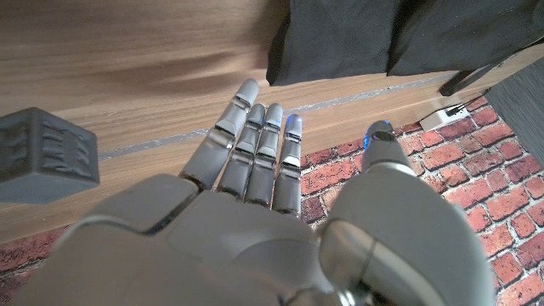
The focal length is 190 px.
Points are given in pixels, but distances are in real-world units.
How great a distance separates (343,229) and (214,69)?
0.176m

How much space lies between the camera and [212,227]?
2.50 inches

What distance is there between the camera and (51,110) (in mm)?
157

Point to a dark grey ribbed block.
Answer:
[42,157]

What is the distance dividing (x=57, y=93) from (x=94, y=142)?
5.8 centimetres

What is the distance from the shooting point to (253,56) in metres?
0.179

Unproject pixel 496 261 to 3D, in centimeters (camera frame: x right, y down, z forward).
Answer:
(65.4, 27.8, 55.9)

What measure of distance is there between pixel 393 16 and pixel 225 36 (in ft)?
0.482

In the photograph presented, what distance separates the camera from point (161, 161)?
298 millimetres

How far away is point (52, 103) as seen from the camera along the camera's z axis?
0.152 meters

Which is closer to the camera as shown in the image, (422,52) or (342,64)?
(342,64)

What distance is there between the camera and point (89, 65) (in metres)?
0.136

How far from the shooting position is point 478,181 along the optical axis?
24.97 inches

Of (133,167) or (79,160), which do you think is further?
(133,167)

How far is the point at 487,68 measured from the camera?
0.430m

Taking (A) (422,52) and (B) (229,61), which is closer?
(B) (229,61)

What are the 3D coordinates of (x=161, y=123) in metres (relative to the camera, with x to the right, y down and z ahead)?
(-0.132, -0.038, 0.218)

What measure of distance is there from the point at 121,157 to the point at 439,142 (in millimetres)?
909
